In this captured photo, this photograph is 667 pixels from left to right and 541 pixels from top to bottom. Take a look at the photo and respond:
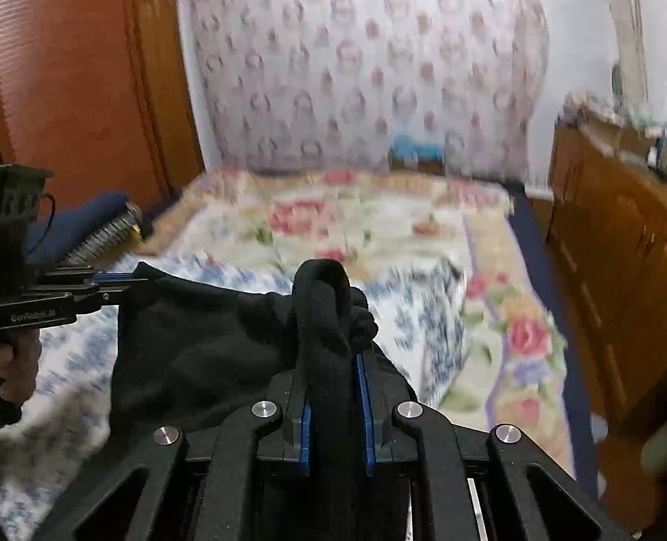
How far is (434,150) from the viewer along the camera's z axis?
1.72 metres

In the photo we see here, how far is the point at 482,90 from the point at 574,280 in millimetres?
1159

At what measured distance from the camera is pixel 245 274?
0.41 m

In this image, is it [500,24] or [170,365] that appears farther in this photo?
[500,24]

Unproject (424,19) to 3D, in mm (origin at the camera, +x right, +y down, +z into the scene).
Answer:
(509, -1422, 1351)

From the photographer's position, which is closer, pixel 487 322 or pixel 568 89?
pixel 487 322

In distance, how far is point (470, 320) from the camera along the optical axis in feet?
2.12

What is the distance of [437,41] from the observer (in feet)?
4.63

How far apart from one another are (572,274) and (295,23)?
2.13 metres

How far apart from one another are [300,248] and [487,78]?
4.887ft

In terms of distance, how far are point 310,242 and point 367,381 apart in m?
0.89

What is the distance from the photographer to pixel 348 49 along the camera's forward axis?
1.58 metres

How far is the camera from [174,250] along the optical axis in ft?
3.27

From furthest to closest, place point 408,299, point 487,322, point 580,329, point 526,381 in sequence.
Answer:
1. point 580,329
2. point 487,322
3. point 526,381
4. point 408,299

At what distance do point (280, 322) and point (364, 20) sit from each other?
1962 millimetres

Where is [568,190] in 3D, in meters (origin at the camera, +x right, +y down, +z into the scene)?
(1.278, -0.435, 1.373)

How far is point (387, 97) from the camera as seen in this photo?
1.71m

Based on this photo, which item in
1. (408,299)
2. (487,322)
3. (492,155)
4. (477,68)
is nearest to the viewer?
(408,299)

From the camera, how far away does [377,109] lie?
1764 millimetres

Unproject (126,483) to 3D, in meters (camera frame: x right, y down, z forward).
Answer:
(-0.044, 0.045, 0.046)

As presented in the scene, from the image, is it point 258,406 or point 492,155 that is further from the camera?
point 492,155

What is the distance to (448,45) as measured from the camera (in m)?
1.40

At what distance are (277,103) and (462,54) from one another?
1208 millimetres
